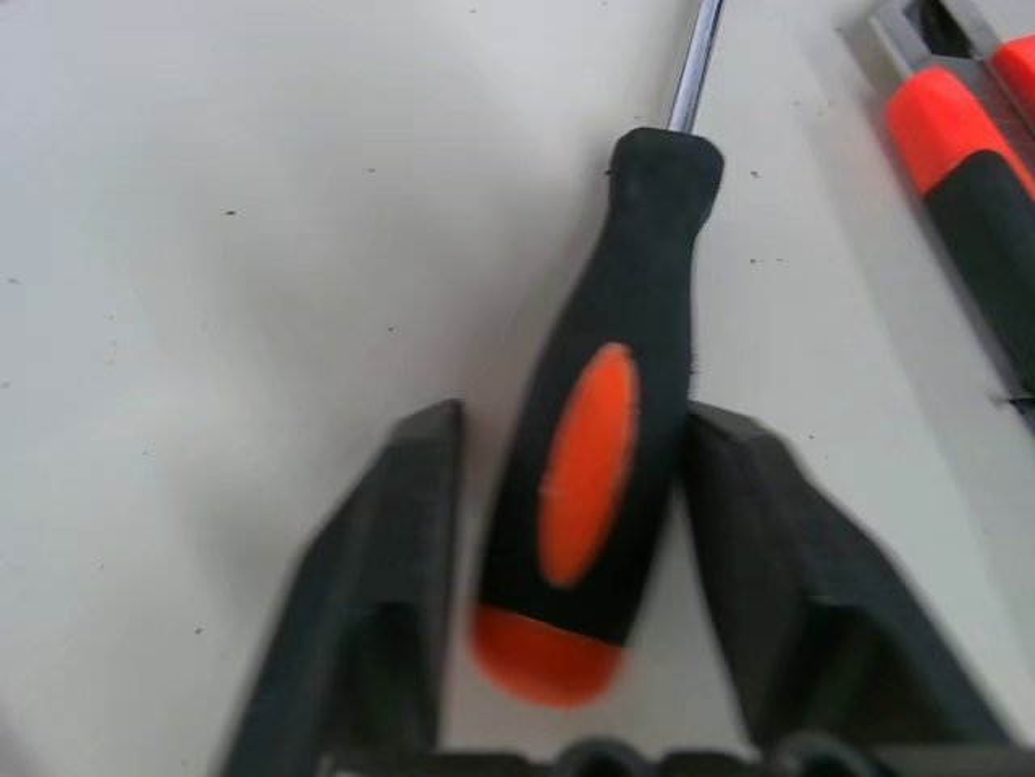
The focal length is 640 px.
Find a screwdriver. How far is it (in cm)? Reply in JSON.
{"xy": [594, 444], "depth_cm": 8.5}
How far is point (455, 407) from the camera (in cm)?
9.6
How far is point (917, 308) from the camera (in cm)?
12.4
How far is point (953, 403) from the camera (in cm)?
11.7
